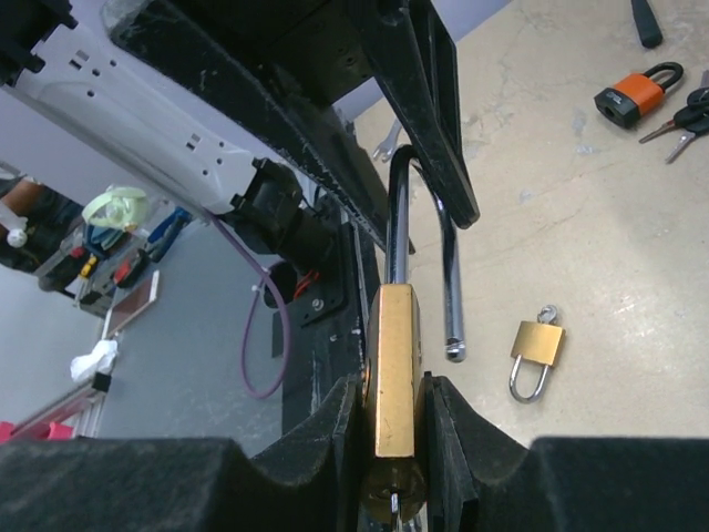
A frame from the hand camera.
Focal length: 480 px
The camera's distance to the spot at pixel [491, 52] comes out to 616 millimetres.
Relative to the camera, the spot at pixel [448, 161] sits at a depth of 165 millimetres.
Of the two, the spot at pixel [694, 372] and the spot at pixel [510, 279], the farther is the spot at pixel [510, 279].
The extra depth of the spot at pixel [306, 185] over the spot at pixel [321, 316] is 155 millimetres.
